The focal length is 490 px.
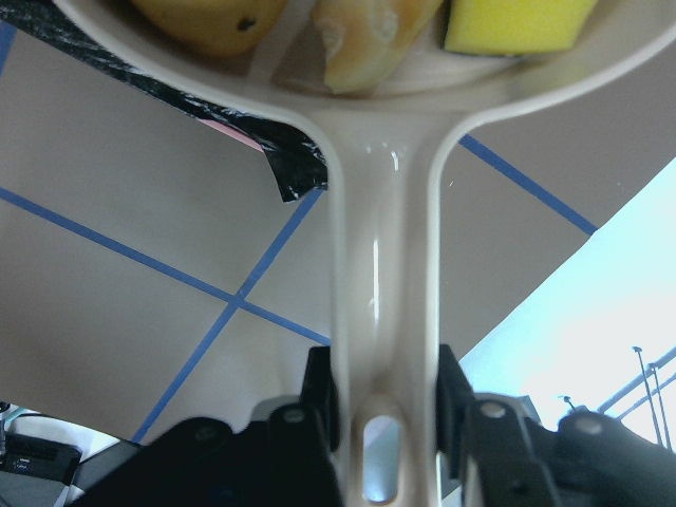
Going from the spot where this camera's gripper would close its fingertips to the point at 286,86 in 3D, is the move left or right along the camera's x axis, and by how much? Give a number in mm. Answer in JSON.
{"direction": "left", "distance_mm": 32}

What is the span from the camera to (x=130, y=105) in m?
0.359

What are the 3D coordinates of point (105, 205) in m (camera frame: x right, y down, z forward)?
(-0.195, -0.038, 0.398)

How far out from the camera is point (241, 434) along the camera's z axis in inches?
4.26

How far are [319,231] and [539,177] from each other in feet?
0.632

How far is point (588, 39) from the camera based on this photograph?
160mm

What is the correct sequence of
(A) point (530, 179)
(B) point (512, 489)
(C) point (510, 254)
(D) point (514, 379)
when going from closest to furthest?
(B) point (512, 489), (A) point (530, 179), (C) point (510, 254), (D) point (514, 379)

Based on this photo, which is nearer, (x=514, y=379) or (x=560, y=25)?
(x=560, y=25)

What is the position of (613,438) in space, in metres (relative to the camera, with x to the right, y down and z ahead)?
(0.054, 0.038, 0.099)

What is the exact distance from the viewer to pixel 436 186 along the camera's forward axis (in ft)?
0.437

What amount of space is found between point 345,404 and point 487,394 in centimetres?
3.8

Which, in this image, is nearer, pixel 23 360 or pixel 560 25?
pixel 560 25

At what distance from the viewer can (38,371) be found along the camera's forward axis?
1.582 ft

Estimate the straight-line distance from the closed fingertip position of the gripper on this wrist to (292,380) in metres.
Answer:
0.379

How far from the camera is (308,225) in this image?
1.391ft

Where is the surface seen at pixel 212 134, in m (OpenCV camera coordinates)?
(-0.102, -0.090, 0.376)

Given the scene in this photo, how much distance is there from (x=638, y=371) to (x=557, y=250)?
1.518 meters

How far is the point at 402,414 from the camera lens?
13.7 cm

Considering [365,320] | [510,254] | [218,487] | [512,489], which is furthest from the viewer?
[510,254]

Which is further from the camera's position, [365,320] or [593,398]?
[593,398]

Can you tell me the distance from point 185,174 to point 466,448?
1.115ft

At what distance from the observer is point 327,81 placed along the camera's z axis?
0.169 metres

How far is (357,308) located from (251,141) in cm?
16.8

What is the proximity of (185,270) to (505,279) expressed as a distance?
29.7 cm

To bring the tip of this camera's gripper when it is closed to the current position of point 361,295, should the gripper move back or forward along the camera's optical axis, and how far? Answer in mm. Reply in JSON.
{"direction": "back", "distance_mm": 24}

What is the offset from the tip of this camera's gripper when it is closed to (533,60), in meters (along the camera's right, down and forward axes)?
(0.053, -0.104, 0.010)

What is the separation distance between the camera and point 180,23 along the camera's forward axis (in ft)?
0.491
